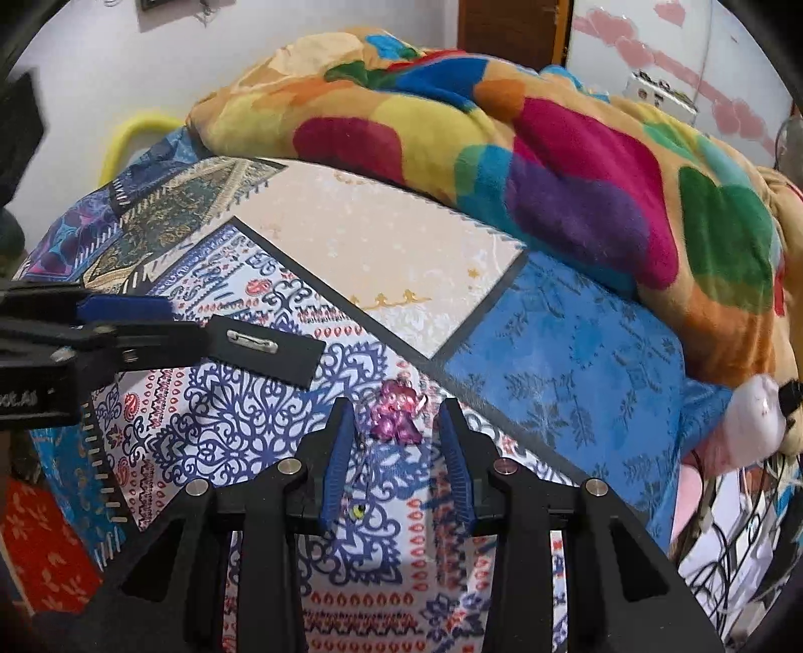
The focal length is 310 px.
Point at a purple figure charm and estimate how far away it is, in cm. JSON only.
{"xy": [400, 404], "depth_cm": 13.1}
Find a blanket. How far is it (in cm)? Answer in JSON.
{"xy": [570, 166], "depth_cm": 18.6}
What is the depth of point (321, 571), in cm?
9.3
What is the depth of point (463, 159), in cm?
22.7
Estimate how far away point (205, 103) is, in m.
0.412
